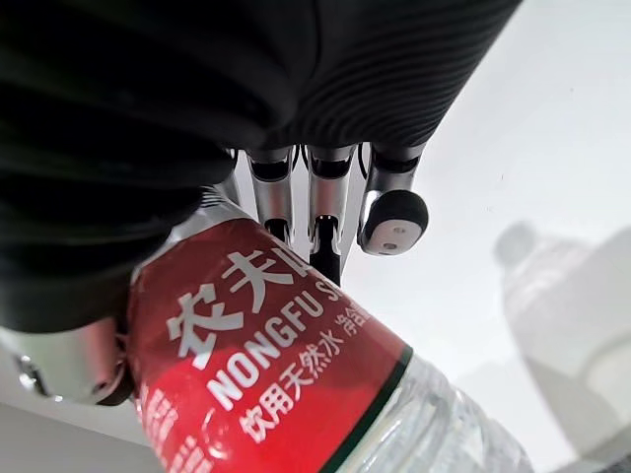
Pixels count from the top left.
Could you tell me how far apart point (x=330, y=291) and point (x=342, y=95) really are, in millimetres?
48 mm.

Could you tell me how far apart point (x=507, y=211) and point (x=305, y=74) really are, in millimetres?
229 mm.

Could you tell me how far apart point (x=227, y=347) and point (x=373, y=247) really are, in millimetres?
73 mm.

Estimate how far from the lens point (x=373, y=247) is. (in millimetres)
120 mm.

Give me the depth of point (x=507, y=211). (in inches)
8.9 in.

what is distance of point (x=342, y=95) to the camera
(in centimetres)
6.1 cm.

